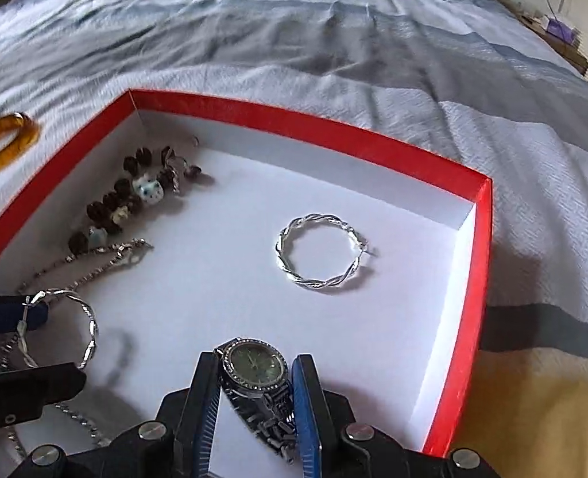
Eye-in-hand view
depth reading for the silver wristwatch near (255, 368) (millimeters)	111
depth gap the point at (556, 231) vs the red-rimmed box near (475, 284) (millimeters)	54
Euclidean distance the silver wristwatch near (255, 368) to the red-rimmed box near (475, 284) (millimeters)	85
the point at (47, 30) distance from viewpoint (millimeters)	401
